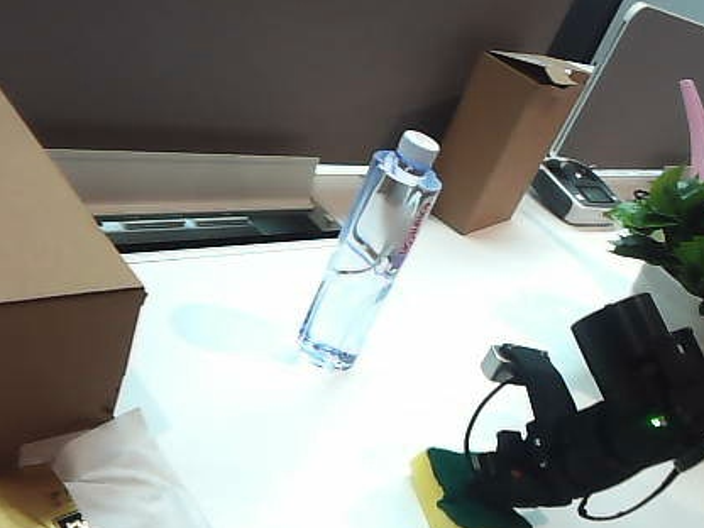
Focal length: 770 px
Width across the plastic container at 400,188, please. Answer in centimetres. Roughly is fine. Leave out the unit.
6
